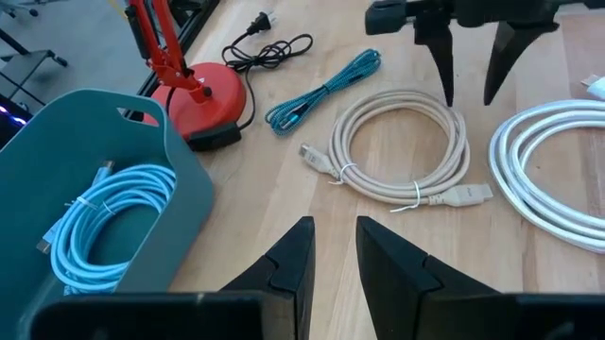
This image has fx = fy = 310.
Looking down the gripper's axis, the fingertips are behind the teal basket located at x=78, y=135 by 25.3 cm.
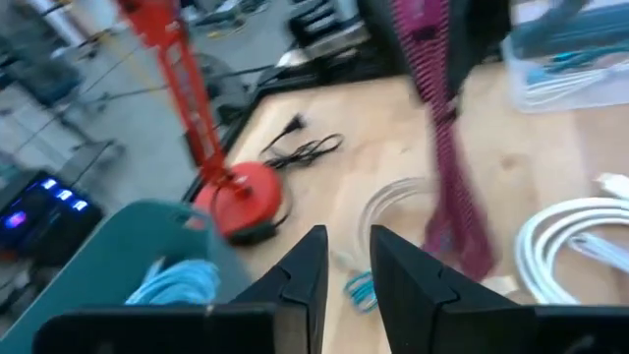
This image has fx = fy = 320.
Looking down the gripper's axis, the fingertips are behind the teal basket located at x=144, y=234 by 27.6 cm.
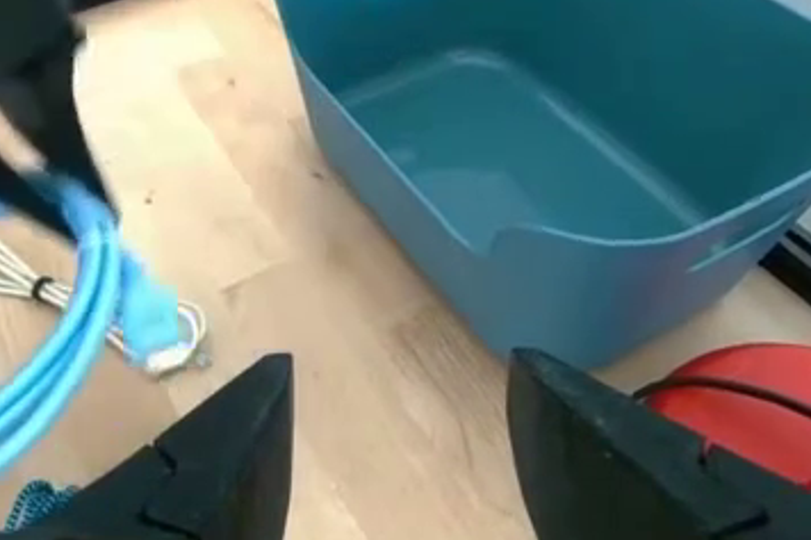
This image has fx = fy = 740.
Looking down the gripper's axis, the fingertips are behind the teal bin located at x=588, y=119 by 35.8 cm.
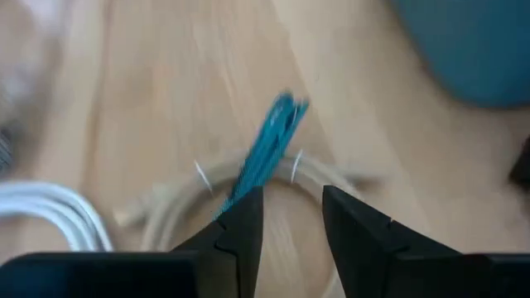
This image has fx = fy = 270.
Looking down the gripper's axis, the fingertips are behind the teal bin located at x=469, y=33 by 10.7 cm.
